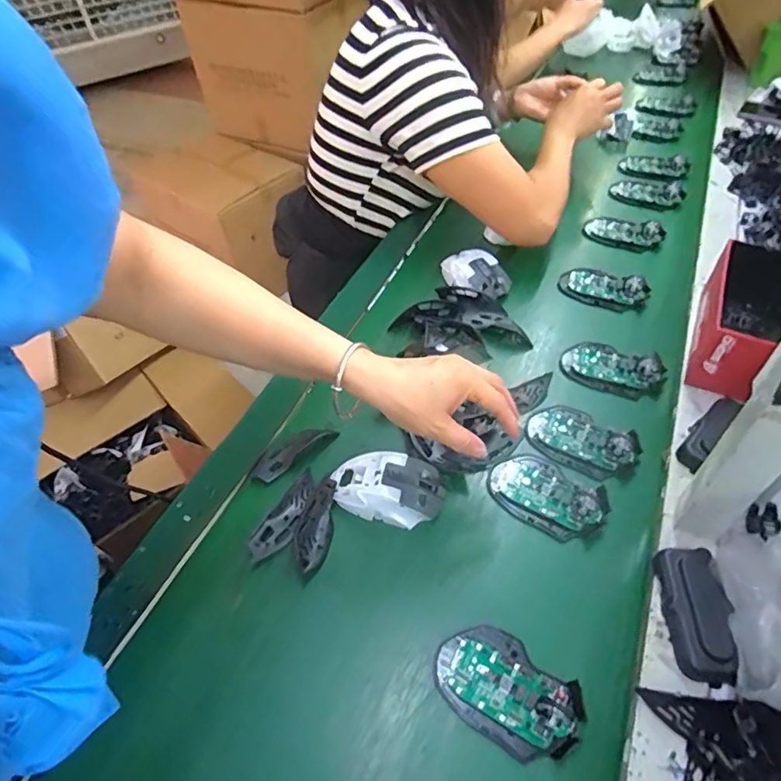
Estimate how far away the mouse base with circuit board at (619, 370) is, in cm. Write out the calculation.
Edges: (559, 360), (664, 380)
Actual size ≈ 13.0 cm
Apparent size = √((664 - 559)² + (380 - 360)²) = 107 px
Focal length ≈ 530 px
Depth = focal length × actual size / apparent size = 530 × 13.0 / 107 = 64.4 cm
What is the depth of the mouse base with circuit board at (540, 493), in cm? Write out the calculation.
Edges: (489, 471), (603, 524)
Actual size ≈ 12.8 cm
Apparent size = √((603 - 489)² + (524 - 471)²) = 126 px
Depth = focal length × actual size / apparent size = 530 × 12.8 / 126 = 53.8 cm
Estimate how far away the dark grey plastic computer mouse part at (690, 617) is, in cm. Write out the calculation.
Edges: (684, 549), (713, 687)
Actual size ≈ 12.0 cm
Apparent size = √((713 - 684)² + (687 - 549)²) = 141 px
Depth = focal length × actual size / apparent size = 530 × 12.0 / 141 = 45.1 cm
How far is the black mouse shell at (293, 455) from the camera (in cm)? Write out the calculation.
Edges: (253, 480), (329, 429)
Actual size ≈ 9.9 cm
Apparent size = √((329 - 253)² + (480 - 429)²) = 92 px
Depth = focal length × actual size / apparent size = 530 × 9.9 / 92 = 57.0 cm
